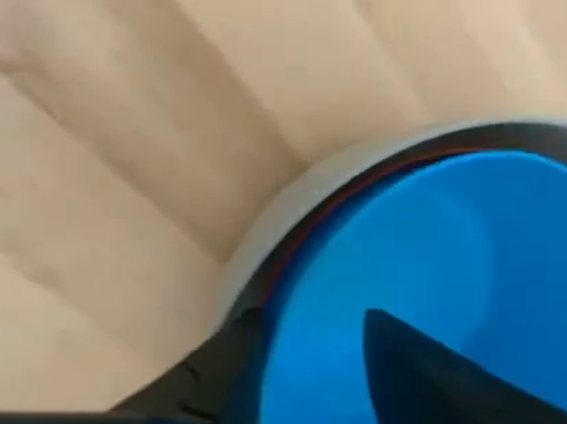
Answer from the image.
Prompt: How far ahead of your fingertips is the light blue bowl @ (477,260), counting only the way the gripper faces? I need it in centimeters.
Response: around 4.2 centimeters

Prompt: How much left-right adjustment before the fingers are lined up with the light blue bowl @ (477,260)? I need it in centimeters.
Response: 5.4 centimeters right

